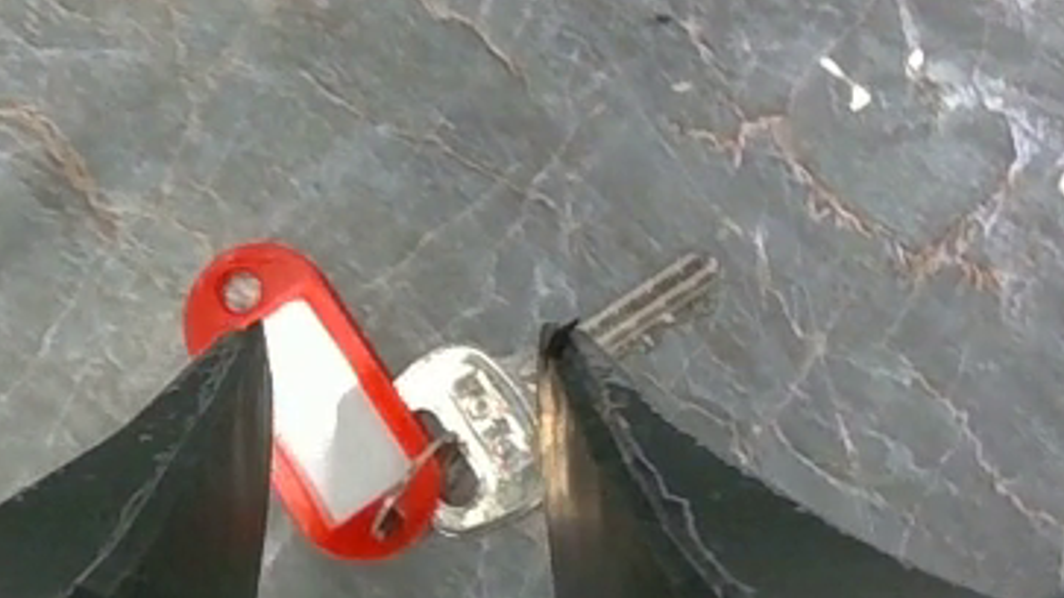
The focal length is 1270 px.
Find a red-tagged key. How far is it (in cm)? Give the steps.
Position in the image: (356, 473)
Opposite edges: (223, 252), (403, 547)
Span in the image = sqrt((403 - 223)**2 + (547 - 252)**2) = 346 px
Real span ~ 4.9 cm
Distance = focal length * real span / span in the image = 1270 * 4.9 / 346 = 18.0 cm
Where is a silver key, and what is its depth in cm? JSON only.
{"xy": [461, 391], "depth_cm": 17.9}
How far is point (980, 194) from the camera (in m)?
0.179
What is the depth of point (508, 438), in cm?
17.7
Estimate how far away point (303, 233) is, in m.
0.186
